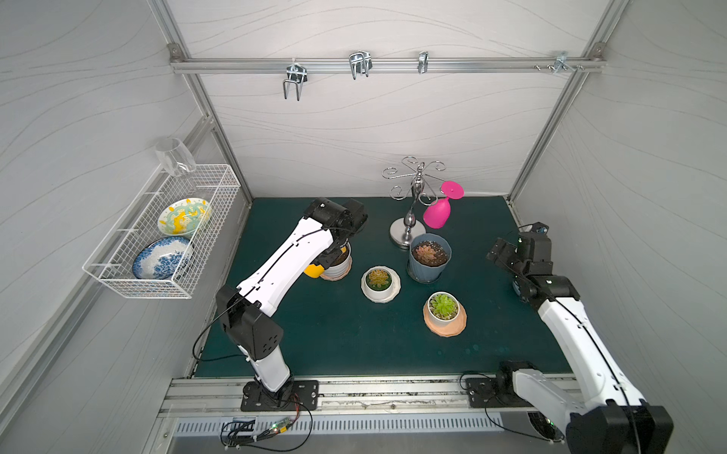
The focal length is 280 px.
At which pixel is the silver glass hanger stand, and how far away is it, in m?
(400, 232), 1.102 m
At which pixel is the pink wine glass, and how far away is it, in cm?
(436, 215), 96.7 cm
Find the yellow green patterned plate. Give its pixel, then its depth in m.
(186, 216), 0.723 m
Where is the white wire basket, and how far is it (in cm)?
(157, 248), 63.2 cm
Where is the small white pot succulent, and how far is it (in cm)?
(381, 284), 89.6 cm
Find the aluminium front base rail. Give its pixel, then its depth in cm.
(180, 398), 76.2 cm
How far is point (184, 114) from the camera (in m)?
0.87
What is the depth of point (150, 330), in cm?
70.3
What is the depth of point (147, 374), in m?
0.69
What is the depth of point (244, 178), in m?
1.17
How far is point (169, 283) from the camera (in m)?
0.55
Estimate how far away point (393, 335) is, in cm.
86.5
